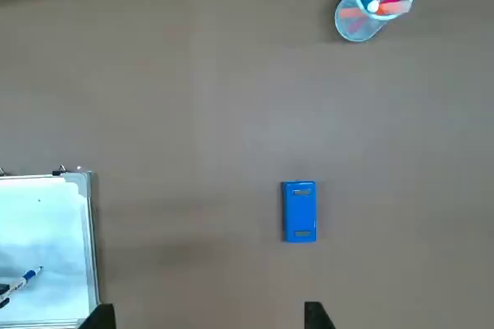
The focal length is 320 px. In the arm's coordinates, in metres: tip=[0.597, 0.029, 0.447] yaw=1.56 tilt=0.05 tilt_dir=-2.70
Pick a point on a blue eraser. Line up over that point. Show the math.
Blue eraser: at (299, 194)
Where the gripper would land: (231, 205)
Error right in the picture ≈ 0.119 m
Error up in the picture ≈ 0.021 m
Picture right, in the arm's axes = (cos(yaw), sin(yaw)) = (cos(1.56), sin(1.56)) = (0.011, 1.000)
Picture up, in the arm's axes = (-sin(yaw), cos(yaw)) = (-1.000, 0.011)
Move = error right × picture right + error up × picture up = 0.119 × (0.011, 1.000) + 0.021 × (-1.000, 0.011) = (-0.020, 0.119) m
New position = tip + move = (0.597, 0.029) + (-0.020, 0.119) = (0.577, 0.148) m
Length of the move = √((-0.020)² + 0.119²) = 0.121 m
Lined up before the move (within 0.02 m)? 0.121 ≥ 0.02, so no
